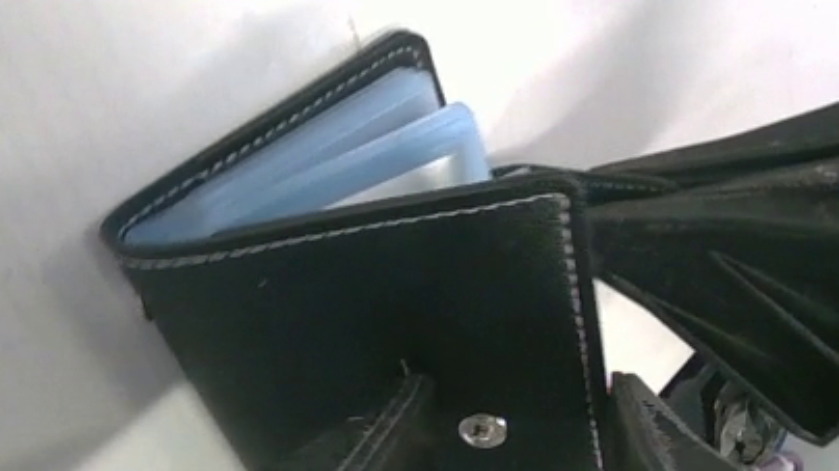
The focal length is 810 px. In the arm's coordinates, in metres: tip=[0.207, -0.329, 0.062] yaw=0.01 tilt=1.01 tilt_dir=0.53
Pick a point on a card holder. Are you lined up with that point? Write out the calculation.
Card holder: pixel (295, 293)
Where the gripper would land if lowered straight down: (513, 371)
Error right in the picture ~ -0.027 m
Error up in the picture ~ 0.019 m
Picture right, in the arm's axes = (cos(yaw), sin(yaw)) = (cos(0.01), sin(0.01)) = (1.000, 0.010)
Picture up, in the arm's axes = (-sin(yaw), cos(yaw)) = (-0.010, 1.000)
Move = error right * picture right + error up * picture up = -0.027 * (1.000, 0.010) + 0.019 * (-0.010, 1.000) = (-0.027, 0.019) m
Target = tip + move = (0.207, -0.329) + (-0.027, 0.019) = (0.180, -0.310) m
Length of the move = sqrt((-0.027)**2 + 0.019**2) = 0.033 m
Lined up (within 0.02 m)? 0.033 >= 0.02, so no
